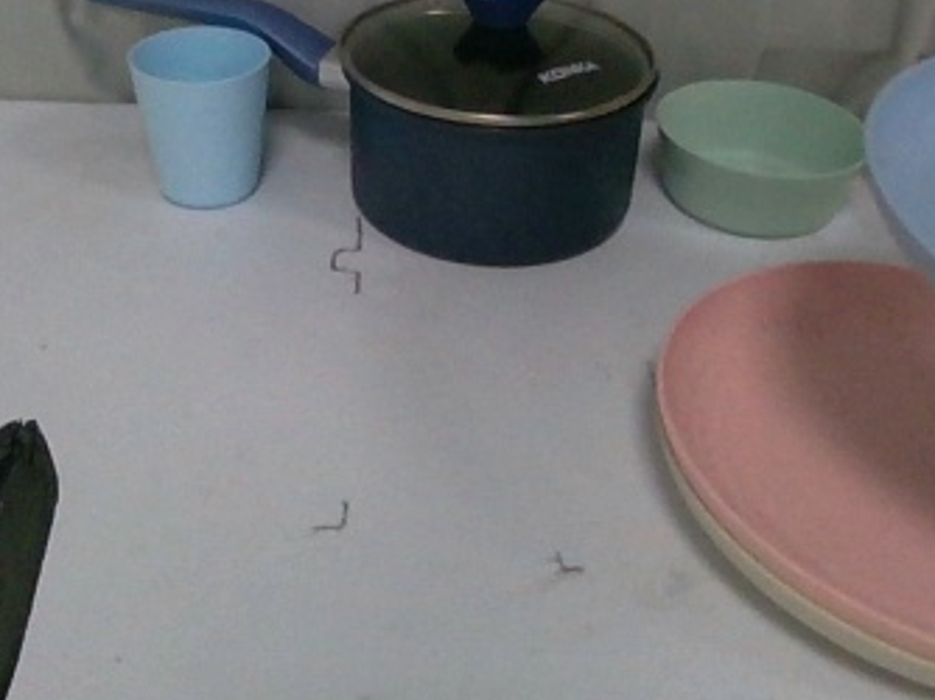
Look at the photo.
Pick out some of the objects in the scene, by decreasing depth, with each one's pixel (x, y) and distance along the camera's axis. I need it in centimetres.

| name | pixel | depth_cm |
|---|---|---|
| green bowl | [740, 158] | 67.8 |
| light blue cup | [200, 91] | 57.8 |

